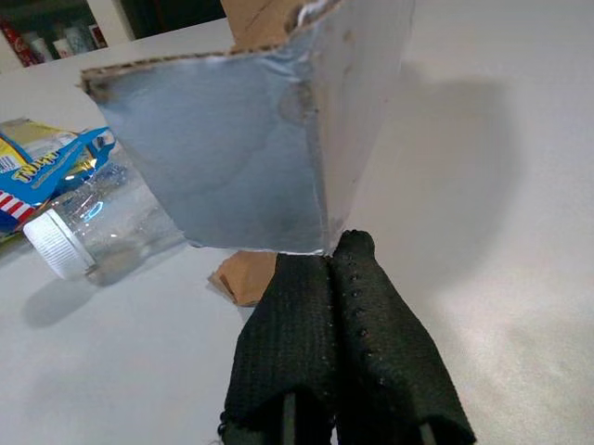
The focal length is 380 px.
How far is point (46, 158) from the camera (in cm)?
22.5
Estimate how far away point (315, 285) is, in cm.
7.2
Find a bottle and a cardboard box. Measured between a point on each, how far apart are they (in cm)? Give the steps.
Bottle: at (99, 231), depth ≈ 17.6 cm
Cardboard box: at (251, 139), depth ≈ 6.0 cm
Difference across the image ≈ 8.8 cm
Depth difference = 17.6 − 6.0 = 11.6 cm
Total distance = √(difference across the image² + depth difference²) = √(8.8² + 11.6²) = 14.6 cm
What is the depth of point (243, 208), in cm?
7.0
